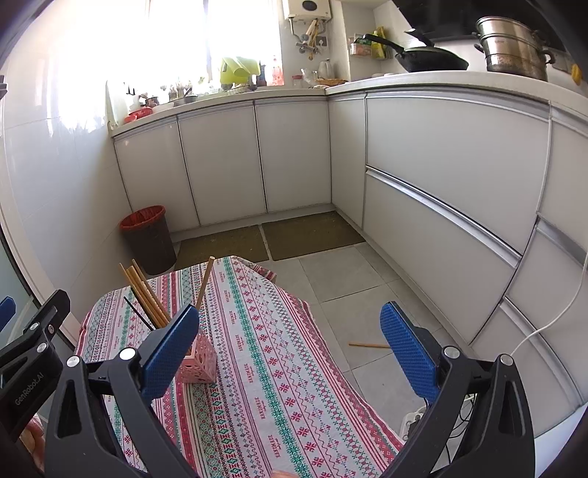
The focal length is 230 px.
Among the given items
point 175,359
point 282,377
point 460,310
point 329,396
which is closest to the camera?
point 175,359

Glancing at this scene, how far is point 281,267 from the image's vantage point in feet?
3.41

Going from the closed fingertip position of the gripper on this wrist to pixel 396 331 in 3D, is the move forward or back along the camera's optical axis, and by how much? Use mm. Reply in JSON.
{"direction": "back", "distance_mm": 39}

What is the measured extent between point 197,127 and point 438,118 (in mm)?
1069

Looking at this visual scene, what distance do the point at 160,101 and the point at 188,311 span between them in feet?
6.12

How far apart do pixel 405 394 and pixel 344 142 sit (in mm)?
1092

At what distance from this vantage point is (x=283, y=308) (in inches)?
19.14

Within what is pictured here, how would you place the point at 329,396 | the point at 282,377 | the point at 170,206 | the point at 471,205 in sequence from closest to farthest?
the point at 329,396, the point at 282,377, the point at 471,205, the point at 170,206

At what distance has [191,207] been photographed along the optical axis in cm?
120.8

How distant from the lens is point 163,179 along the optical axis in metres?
1.07

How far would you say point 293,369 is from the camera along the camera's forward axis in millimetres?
355

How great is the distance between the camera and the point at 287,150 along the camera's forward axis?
1.18 m

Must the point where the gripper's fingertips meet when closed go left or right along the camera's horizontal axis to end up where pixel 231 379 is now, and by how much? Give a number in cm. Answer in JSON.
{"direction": "left", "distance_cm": 10.6}

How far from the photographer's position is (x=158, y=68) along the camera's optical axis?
112.9 centimetres

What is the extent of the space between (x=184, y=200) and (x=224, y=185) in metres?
0.25

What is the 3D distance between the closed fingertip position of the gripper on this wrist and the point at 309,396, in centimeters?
28.0

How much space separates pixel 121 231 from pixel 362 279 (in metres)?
1.16

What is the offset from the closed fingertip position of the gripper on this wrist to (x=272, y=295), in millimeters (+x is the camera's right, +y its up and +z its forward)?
(-42, -86, 395)

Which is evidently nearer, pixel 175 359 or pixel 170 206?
pixel 175 359

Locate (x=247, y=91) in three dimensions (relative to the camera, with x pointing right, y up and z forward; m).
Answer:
(-0.297, 1.051, 1.294)

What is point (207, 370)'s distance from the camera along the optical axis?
0.32 metres

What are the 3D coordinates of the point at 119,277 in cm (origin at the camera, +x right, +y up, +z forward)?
(-83.0, -16.7, 86.7)

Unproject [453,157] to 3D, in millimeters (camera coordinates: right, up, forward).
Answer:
(430, 225, 451)

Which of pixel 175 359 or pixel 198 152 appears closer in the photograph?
pixel 175 359

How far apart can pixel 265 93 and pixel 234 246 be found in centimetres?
84.2

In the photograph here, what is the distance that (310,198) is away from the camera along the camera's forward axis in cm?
137.2

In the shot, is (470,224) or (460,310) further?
(460,310)
